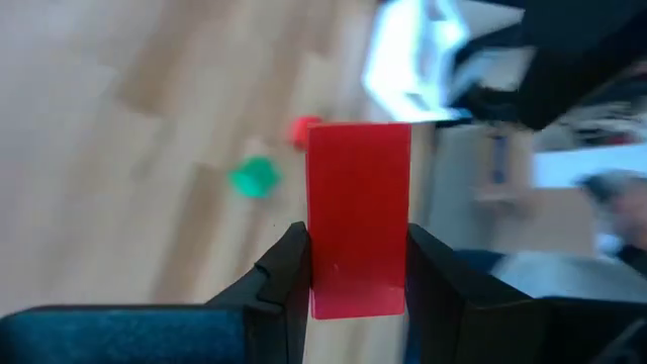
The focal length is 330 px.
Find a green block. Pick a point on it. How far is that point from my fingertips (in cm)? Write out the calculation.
Where the fingertips would meet: pixel (356, 242), depth ≈ 11.0 cm
Green block: pixel (255, 177), depth ≈ 31.3 cm
Forward = object depth - fingertip depth = 31.3 - 11.0 = 20.3 cm
Right of the fingertips ≈ -7.7 cm
Down from the fingertips ≈ -2.6 cm
Straight-line distance = sqrt(forward^2 + right^2 + down^2) = sqrt(20.3^2 + (-7.7)^2 + (-2.6)^2) = 21.9 cm
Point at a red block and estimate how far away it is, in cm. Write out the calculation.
Pixel: (358, 160)
Edge pixels: (358, 124), (358, 316)
Apparent size = 316 - 124 = 192 px
Actual size ≈ 5.7 cm
Distance = focal length * actual size / apparent size = 330 * 5.7 / 192 = 9.8 cm
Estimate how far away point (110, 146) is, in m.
0.255
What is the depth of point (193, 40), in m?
0.307
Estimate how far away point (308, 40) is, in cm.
41.6
